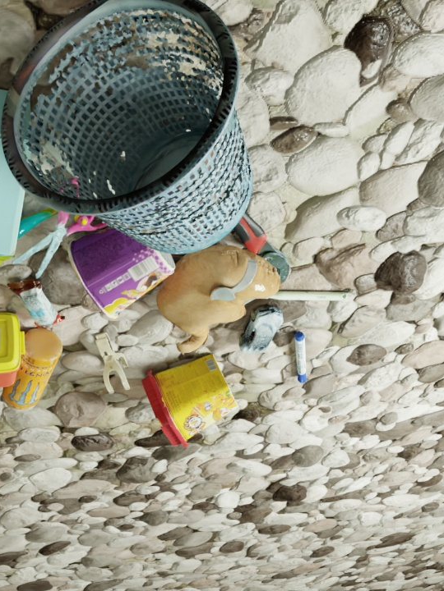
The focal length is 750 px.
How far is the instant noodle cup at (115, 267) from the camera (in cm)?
92.7
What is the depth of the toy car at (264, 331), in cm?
116.5
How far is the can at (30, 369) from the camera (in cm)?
111.3
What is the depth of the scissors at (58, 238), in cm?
85.7
